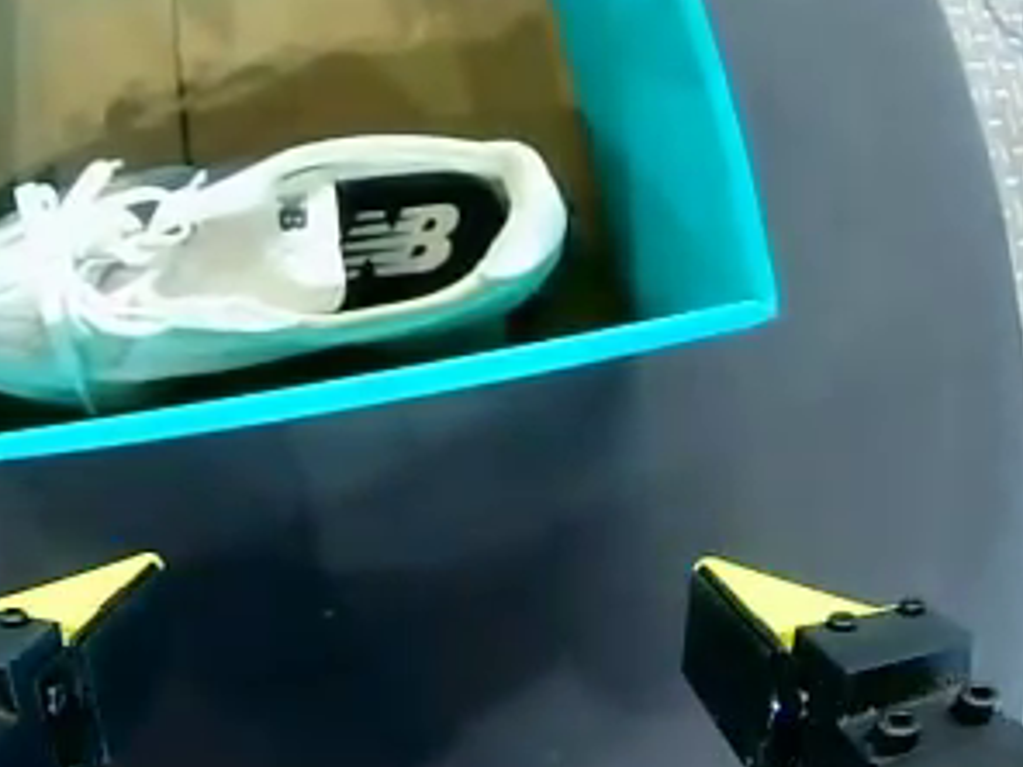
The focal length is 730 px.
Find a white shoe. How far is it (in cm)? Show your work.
Pixel: (257, 253)
Endpoints: (231, 167), (272, 364)
Size in pixels = sqrt((272 - 231)^2 + (364 - 167)^2) = 201 px
Physical size: about 7.6 cm
Distance from the camera = focal length * physical size / size in pixels = 730 * 7.6 / 201 = 27.6 cm
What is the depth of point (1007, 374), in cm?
38.8
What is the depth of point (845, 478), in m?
0.372
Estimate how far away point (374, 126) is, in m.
0.367
